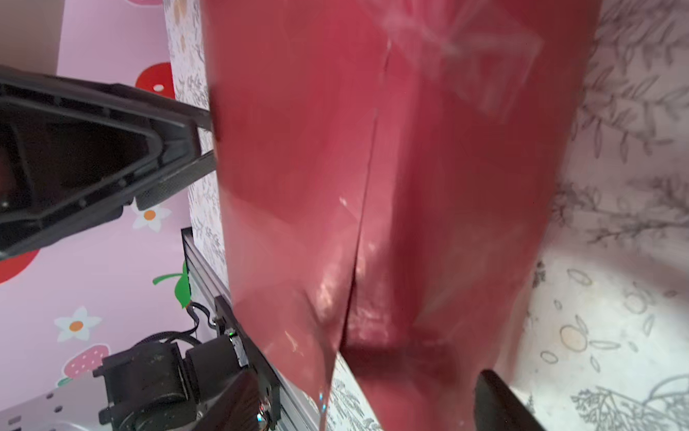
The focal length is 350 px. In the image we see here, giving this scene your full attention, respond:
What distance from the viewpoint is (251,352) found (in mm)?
437

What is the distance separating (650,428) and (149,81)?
27.61 inches

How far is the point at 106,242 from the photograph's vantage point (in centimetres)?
63.1

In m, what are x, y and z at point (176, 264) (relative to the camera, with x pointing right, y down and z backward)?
(-0.327, 0.088, -0.713)

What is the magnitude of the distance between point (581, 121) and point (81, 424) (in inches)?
17.85

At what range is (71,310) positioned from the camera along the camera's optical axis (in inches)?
24.98

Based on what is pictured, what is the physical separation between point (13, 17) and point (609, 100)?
0.238 metres

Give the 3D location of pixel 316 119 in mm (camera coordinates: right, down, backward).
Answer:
(-7, -23, -86)

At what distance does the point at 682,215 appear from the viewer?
9.1 cm

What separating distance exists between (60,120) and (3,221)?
0.042m

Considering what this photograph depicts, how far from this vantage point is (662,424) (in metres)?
0.106

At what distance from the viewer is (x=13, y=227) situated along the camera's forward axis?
0.138 meters

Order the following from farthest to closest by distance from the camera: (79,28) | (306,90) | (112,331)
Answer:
(112,331) > (79,28) > (306,90)

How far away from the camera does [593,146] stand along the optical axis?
0.345 feet

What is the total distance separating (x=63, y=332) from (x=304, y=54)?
2.484 ft

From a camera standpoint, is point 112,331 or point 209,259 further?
point 112,331

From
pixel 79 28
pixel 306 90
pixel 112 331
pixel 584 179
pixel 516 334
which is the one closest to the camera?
pixel 306 90

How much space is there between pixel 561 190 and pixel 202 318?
600 mm

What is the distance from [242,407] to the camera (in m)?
0.087

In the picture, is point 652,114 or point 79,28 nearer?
point 652,114

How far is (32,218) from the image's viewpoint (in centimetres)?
13.6

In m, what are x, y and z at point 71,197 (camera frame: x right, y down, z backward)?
(-0.103, -0.007, -0.139)
